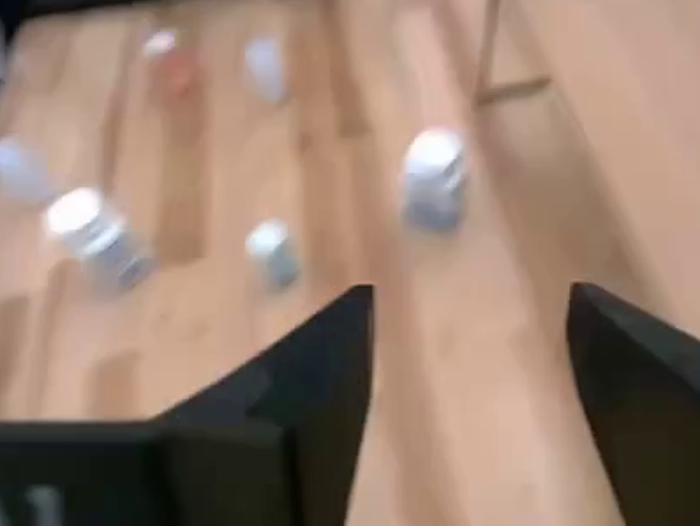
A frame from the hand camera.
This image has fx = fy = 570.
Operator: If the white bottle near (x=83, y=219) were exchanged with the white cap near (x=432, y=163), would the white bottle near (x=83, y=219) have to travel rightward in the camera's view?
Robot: yes
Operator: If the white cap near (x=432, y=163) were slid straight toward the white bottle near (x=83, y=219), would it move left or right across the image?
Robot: left
